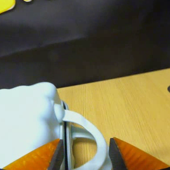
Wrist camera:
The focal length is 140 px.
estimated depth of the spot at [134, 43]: 43 centimeters
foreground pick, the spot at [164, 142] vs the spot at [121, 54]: the spot at [164, 142]
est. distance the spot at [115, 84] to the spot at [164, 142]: 28 centimeters
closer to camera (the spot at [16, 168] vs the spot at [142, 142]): the spot at [16, 168]
